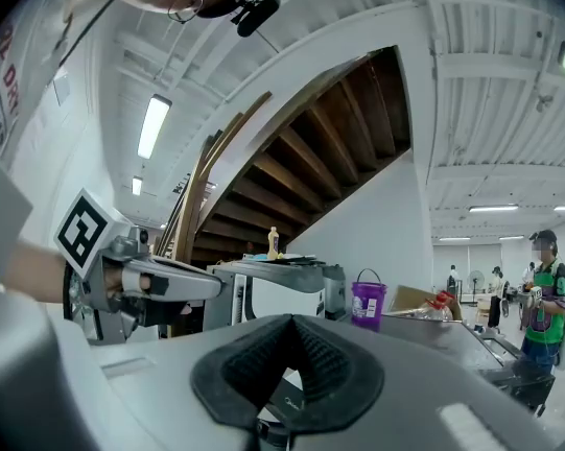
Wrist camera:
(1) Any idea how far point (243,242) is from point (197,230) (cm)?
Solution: Around 66.0 centimetres
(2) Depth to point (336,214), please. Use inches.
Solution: Around 74.6 inches
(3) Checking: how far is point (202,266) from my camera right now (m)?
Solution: Around 1.913 metres
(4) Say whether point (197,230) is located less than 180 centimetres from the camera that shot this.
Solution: Yes
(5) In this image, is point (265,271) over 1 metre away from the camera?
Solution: No
